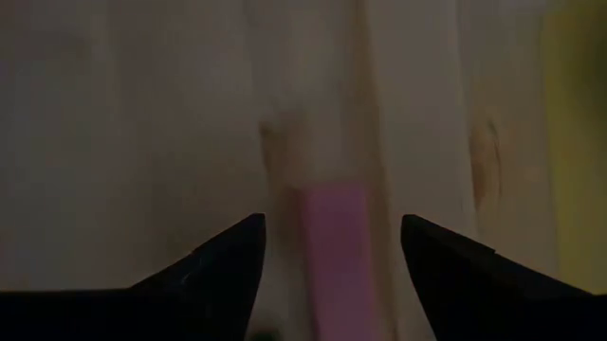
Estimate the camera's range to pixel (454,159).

14.0 cm.

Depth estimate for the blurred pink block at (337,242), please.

12.6 cm.

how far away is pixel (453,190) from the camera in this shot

14.1 cm.

